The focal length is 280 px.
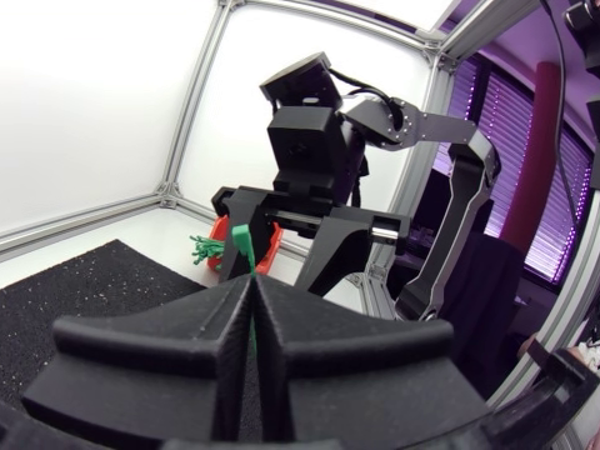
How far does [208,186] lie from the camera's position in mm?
882

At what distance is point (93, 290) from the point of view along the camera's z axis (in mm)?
359

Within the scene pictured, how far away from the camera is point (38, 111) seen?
30.5 cm

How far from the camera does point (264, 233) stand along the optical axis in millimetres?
217

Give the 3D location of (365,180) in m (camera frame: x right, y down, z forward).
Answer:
(0.201, -0.130, 0.836)

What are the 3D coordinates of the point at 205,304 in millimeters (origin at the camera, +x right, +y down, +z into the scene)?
(-23, 20, 65)

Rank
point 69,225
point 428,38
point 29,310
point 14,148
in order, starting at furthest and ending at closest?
point 428,38 → point 69,225 → point 14,148 → point 29,310

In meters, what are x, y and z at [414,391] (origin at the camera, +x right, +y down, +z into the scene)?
(0.018, 0.024, 0.034)

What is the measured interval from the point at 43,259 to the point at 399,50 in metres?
1.061

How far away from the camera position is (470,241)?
934mm

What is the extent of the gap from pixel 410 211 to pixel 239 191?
0.695 metres

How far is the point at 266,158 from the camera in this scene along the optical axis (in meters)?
0.843

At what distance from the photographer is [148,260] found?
51.7cm

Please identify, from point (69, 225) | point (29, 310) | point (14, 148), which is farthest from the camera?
point (69, 225)

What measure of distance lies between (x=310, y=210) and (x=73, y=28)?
1.730ft

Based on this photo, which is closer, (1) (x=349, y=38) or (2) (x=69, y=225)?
(2) (x=69, y=225)

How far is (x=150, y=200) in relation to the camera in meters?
0.770

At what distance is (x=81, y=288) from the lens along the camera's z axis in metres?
0.349

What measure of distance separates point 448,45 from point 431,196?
1288mm

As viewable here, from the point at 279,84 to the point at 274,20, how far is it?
747mm

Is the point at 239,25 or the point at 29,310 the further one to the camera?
the point at 239,25

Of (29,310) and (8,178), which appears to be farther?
(8,178)

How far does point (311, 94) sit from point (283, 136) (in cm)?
6.8
